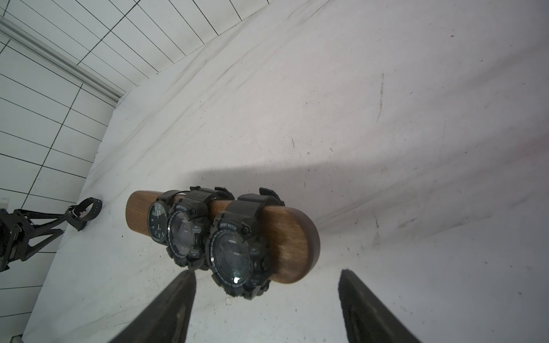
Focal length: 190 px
Input: Align with the chunky watch at (189,223): left or right?
Output: left
Input: Robot, how far forward along the tool axis is the chunky watch at (189,223) from your fingertips (millimeters)?
Output: 57
